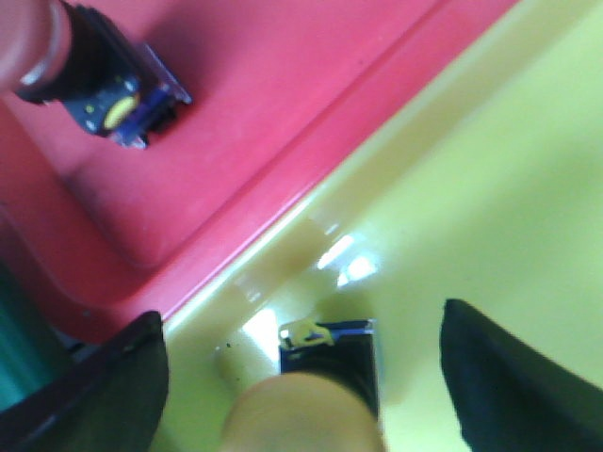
Q: Which side is the red plastic tray at column 116, row 231 on compared to the yellow plastic tray at column 469, row 201 in the image, right or left?
A: Left
Q: Considering only straight-line distance, is the yellow button within 7.7 inches of the gripper's fingertips? Reply YES or NO.
A: YES
